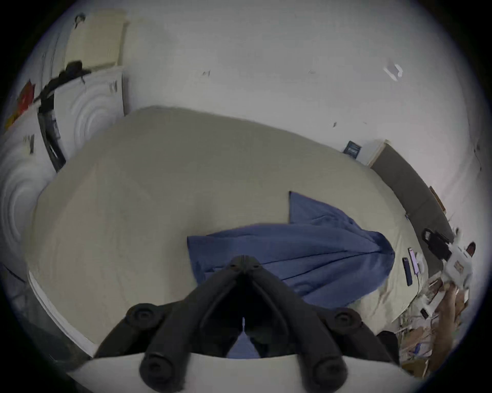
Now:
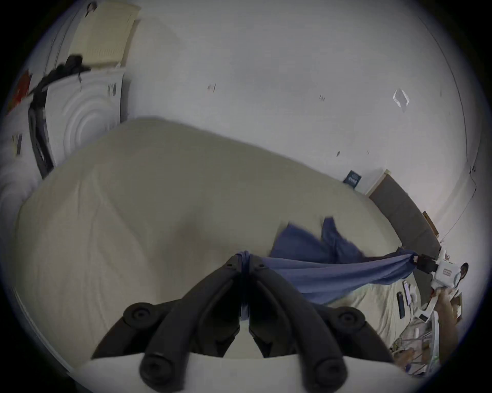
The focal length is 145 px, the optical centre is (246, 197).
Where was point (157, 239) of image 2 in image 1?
[171, 196]
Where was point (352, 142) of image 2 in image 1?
[347, 113]
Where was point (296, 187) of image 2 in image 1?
[294, 154]
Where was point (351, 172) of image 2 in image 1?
[350, 142]
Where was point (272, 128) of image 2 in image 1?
[267, 105]
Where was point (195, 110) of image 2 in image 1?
[193, 96]
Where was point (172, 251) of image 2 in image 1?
[184, 203]
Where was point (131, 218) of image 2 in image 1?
[148, 183]
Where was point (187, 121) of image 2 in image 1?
[187, 107]
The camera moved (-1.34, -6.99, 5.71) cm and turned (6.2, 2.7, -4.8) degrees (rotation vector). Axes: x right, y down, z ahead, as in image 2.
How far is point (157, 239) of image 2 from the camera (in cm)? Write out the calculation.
Same point in image 1: (171, 196)
Lens distortion: too large to triangulate
Depth ≈ 25.4 cm
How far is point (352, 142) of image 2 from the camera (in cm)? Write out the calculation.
Same point in image 1: (347, 113)
Lens distortion: too large to triangulate
Depth ≈ 85.4 cm
